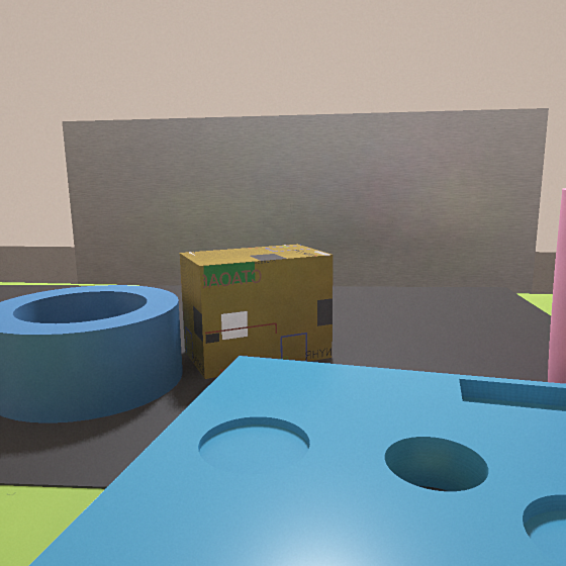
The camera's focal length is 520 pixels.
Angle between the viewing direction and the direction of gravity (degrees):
78
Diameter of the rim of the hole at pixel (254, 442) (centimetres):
4.4
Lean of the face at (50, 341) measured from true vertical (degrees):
0
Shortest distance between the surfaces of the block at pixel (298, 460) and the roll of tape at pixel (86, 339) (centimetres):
4.0
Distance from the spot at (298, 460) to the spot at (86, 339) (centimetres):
13.1
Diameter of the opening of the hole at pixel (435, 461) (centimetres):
3.6
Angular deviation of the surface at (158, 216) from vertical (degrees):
0
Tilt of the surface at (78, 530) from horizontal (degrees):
0
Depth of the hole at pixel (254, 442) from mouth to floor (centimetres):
0.4
